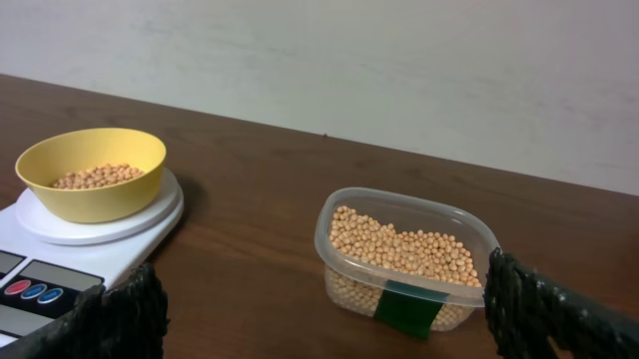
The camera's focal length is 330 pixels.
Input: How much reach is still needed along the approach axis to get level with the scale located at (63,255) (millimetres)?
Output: 148
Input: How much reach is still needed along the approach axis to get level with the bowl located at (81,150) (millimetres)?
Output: 244
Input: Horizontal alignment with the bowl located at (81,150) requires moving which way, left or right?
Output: left
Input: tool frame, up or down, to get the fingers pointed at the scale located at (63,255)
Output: down
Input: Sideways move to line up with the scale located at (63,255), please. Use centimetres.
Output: left 21.7
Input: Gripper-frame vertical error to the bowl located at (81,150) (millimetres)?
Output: down 42
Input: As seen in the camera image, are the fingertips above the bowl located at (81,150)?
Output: no
